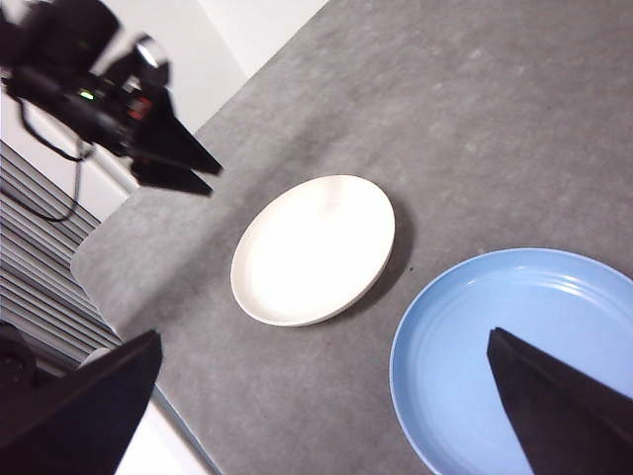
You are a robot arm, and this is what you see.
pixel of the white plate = (316,250)
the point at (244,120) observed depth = 76.9 cm
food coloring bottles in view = False
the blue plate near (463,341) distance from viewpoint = 36.8 cm
